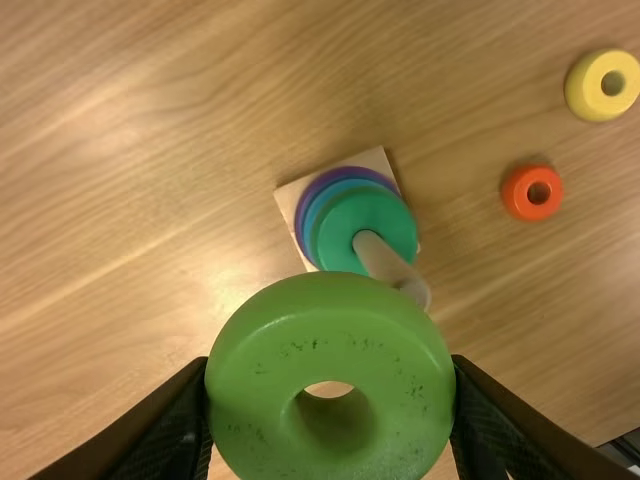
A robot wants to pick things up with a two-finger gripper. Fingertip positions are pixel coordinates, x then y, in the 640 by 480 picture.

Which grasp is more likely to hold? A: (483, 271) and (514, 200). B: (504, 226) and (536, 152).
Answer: B

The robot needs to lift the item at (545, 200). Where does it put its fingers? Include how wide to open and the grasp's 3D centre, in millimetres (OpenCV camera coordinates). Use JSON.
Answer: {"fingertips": [[516, 231], [534, 150]], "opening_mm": 62, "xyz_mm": [156, -36, 299]}

